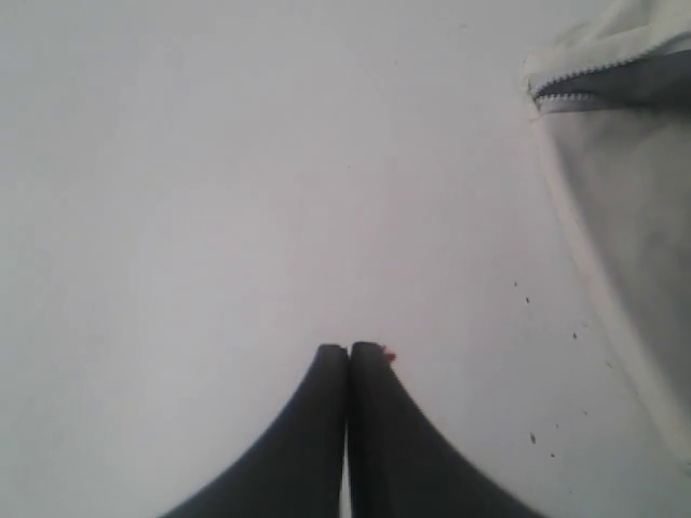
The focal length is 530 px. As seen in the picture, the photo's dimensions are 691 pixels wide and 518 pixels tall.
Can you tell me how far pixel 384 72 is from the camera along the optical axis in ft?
1.068

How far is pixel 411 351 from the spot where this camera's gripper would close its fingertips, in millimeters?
182

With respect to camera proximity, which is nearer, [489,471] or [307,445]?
[307,445]

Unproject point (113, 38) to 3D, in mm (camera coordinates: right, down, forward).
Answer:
(-146, -125, 341)

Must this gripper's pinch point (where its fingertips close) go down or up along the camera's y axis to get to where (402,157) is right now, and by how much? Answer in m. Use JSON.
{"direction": "up", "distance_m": 0.078}

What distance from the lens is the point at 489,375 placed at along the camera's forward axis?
291 millimetres

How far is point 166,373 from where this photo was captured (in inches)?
11.67

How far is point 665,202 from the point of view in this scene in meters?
0.292

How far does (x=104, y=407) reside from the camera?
0.965ft

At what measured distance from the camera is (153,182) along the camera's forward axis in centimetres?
32.1

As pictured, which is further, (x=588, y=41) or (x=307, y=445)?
(x=588, y=41)

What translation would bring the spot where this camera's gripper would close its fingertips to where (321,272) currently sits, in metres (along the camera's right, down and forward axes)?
(-0.015, -0.010, 0.184)

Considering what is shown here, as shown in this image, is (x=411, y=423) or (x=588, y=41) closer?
(x=411, y=423)

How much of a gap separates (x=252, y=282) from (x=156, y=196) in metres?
0.079

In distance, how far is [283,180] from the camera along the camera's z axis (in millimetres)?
315

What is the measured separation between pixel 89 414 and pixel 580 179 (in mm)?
304

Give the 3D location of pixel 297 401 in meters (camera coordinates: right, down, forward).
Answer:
(-0.008, 0.028, 0.090)

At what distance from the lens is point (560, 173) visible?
306 millimetres

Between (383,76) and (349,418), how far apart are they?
260 mm

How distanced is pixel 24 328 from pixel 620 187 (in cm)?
34.6

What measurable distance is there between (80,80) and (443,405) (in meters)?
0.293

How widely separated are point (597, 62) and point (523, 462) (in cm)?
21.5

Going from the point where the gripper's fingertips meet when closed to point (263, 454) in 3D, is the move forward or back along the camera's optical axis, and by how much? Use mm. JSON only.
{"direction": "back", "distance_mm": 46}

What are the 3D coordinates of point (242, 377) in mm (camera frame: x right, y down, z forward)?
(-56, 79, 295)

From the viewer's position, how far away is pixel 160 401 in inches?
11.57
